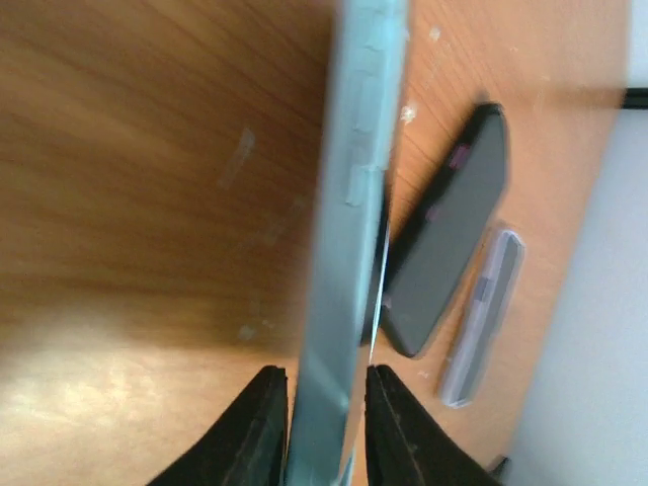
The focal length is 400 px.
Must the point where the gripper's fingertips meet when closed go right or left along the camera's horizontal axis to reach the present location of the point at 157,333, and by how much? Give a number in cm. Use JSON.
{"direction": "left", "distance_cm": 4.7}

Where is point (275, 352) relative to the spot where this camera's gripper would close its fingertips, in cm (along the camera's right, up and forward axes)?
(-1.8, -0.7, 5.6)

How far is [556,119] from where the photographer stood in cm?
39.4

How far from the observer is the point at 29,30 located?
0.073 m

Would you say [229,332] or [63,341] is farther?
[229,332]

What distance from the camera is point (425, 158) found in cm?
20.4

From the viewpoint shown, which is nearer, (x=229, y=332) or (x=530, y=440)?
(x=229, y=332)

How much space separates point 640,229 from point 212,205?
844mm

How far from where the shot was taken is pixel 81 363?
9.6 cm

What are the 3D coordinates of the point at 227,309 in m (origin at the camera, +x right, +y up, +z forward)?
(-0.030, -0.021, 0.127)

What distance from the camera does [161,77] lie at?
94 mm

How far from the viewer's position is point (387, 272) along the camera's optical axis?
0.187 m

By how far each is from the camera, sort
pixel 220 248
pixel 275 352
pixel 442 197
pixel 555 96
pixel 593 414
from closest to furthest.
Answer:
pixel 220 248, pixel 275 352, pixel 442 197, pixel 555 96, pixel 593 414

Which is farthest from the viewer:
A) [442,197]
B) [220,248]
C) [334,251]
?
[442,197]

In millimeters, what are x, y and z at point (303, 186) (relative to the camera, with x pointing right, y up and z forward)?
(-6, 20, 140)

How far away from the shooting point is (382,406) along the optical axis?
0.072m

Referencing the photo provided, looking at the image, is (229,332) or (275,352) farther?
(275,352)

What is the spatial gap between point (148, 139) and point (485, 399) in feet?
1.601

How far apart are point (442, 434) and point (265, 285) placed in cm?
8.7

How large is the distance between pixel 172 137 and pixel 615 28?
2.083 feet

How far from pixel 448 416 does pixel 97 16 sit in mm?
383

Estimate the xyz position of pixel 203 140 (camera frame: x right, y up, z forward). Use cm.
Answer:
(-3.2, 2.8, 10.6)

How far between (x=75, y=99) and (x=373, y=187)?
0.211 feet

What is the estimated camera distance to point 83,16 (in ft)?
0.259

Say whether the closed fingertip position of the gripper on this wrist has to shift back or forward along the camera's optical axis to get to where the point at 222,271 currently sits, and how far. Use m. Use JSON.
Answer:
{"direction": "forward", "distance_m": 0.027}

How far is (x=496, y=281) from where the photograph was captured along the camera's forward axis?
1.056 ft

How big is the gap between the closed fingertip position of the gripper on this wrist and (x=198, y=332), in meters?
0.047
